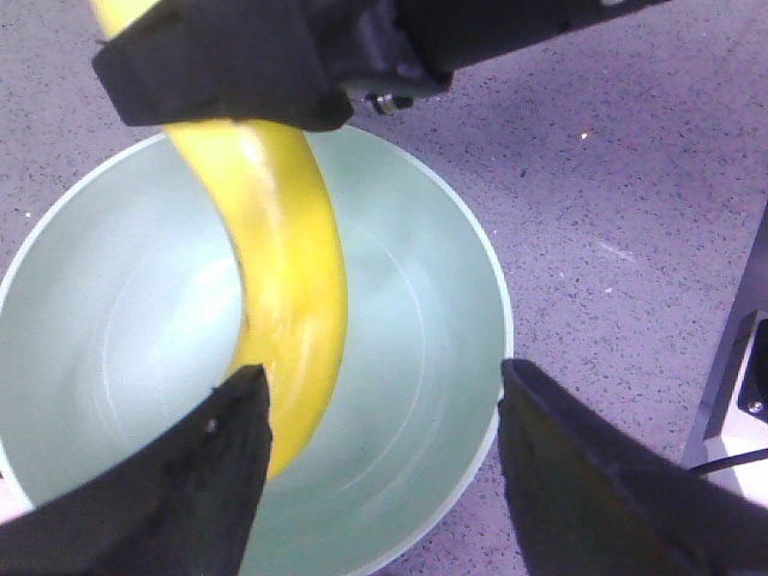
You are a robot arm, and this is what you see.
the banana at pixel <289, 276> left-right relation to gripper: left
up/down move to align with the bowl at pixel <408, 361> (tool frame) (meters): down: 0.076
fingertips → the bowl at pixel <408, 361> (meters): 0.177
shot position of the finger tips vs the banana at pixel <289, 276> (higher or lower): lower
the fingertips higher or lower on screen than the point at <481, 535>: higher
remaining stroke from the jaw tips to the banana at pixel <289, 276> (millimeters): 69
